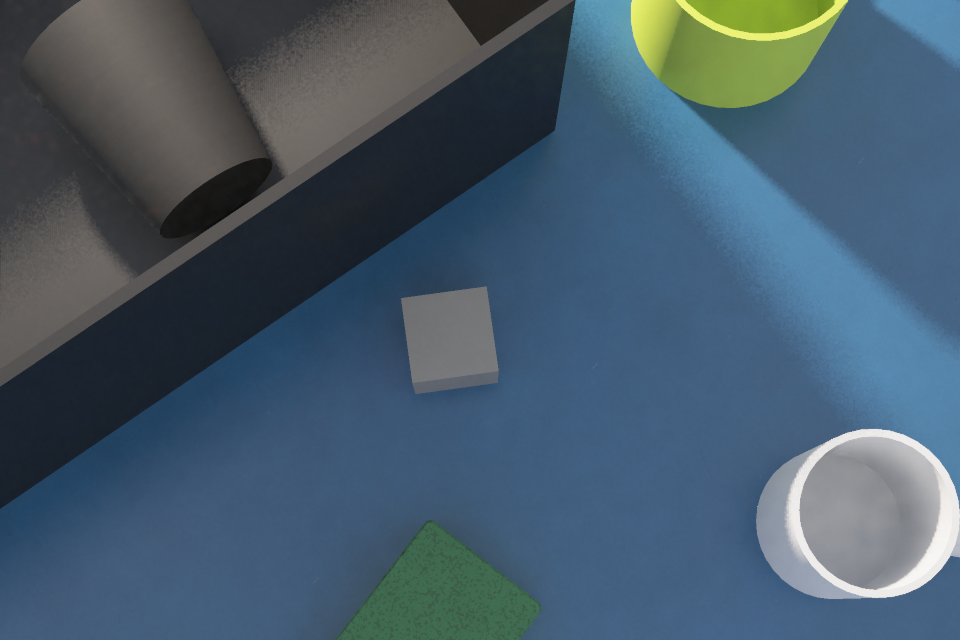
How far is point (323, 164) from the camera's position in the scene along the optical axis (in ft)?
1.958

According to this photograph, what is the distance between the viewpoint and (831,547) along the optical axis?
0.738 metres

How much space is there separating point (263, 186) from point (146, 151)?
82 mm

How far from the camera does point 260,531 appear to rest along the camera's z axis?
0.743 metres

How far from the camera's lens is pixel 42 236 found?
30.04 inches

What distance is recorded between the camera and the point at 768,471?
748 millimetres

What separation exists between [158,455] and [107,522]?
0.037 meters

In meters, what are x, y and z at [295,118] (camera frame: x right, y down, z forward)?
(-0.086, -0.094, 0.773)

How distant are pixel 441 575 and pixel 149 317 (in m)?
0.179

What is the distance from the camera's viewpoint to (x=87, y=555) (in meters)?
0.741

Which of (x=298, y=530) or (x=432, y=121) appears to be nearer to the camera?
(x=432, y=121)

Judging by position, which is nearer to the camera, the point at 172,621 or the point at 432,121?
the point at 432,121

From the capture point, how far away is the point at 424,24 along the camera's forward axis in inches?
30.75

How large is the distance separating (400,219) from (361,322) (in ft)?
0.177

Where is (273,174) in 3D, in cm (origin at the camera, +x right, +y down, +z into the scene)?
(-9.6, -6.8, 76.8)

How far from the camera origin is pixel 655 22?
0.731m

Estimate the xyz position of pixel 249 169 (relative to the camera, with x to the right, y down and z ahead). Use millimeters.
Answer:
(-100, -65, 717)

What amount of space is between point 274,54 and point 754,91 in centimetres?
22.4

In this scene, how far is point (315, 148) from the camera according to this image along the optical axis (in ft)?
2.528

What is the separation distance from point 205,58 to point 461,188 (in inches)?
5.12
